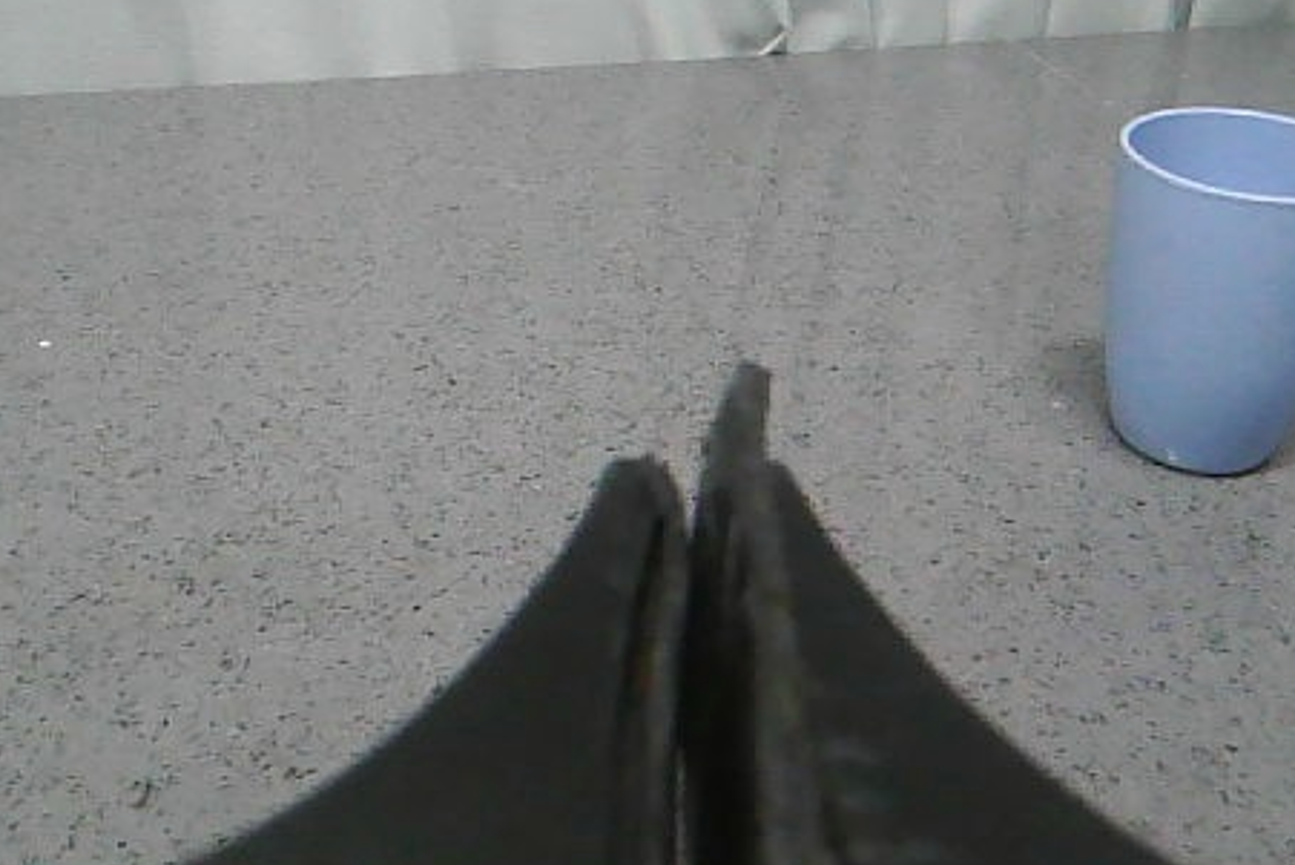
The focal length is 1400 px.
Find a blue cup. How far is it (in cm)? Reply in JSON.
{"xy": [1241, 214], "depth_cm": 41.1}
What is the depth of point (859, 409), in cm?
49.8
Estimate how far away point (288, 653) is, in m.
0.38
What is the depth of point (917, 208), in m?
0.66
